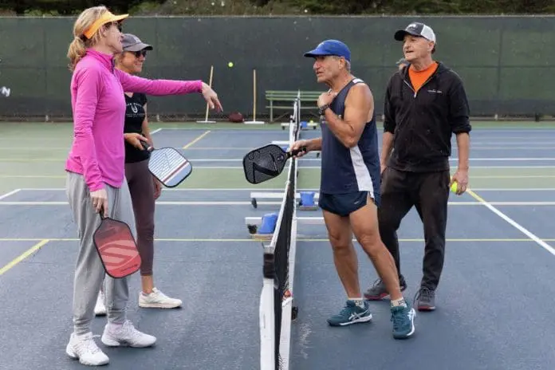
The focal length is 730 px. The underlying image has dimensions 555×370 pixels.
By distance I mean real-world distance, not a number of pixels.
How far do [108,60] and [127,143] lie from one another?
3.10 ft

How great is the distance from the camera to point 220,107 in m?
4.96

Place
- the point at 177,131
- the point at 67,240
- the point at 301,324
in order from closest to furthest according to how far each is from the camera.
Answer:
the point at 301,324 → the point at 67,240 → the point at 177,131

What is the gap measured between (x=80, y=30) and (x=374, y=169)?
2.13 m

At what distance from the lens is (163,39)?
23.3m

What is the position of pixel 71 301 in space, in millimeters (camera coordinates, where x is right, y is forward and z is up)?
(-1662, 5863, -936)

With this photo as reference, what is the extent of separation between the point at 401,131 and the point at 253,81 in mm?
17839

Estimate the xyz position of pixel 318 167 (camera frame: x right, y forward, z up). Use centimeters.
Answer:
(76, 1348, 32)

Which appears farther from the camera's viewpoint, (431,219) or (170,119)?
(170,119)

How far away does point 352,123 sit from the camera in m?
4.78

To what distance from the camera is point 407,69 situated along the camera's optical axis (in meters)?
5.67

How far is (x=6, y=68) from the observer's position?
23.2 metres

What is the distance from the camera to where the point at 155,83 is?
16.6 ft

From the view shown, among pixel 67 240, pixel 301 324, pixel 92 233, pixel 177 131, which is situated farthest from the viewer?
pixel 177 131

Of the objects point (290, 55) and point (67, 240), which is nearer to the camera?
point (67, 240)

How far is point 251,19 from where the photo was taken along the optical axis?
23.3m

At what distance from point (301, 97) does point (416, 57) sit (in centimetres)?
1713

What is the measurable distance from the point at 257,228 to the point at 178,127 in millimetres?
13681

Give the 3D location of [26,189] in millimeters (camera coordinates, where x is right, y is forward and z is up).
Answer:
(-3805, 11031, -67)

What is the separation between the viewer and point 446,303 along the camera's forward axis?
19.2 ft

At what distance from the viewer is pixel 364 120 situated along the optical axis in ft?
15.8

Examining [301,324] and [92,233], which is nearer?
[92,233]

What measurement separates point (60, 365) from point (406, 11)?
3417cm
